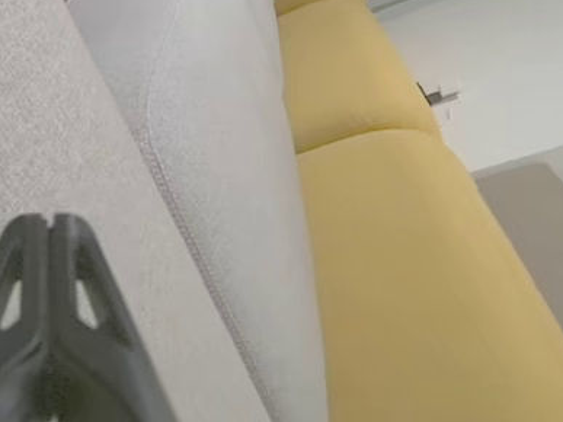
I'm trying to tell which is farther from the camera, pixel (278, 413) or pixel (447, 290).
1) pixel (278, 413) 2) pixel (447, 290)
2
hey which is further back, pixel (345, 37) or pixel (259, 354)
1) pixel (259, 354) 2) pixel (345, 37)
2
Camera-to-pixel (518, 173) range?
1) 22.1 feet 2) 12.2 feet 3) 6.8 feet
3
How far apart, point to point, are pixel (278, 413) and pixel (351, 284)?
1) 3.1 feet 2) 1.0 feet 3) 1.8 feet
3
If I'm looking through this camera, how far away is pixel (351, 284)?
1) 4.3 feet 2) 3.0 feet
1
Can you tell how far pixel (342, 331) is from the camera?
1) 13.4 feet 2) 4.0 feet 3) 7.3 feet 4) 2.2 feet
2
